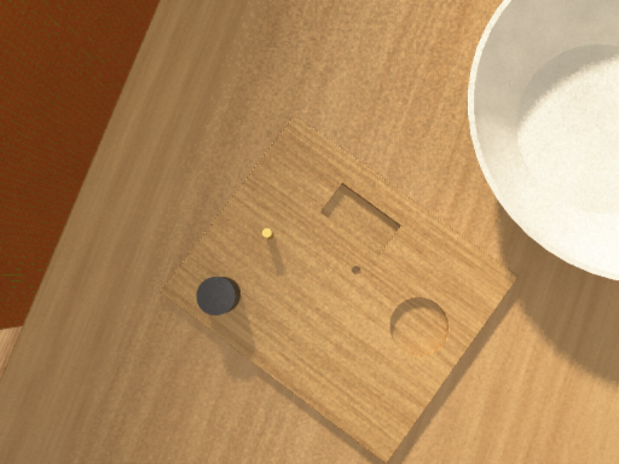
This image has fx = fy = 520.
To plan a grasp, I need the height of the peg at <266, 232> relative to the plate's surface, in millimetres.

19 mm

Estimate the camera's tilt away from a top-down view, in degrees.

5°

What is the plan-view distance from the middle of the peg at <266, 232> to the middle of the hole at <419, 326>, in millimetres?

117 mm

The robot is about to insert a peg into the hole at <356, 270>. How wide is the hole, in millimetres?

6 mm

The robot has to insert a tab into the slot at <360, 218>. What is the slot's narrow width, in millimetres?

25 mm

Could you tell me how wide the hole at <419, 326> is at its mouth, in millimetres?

39 mm

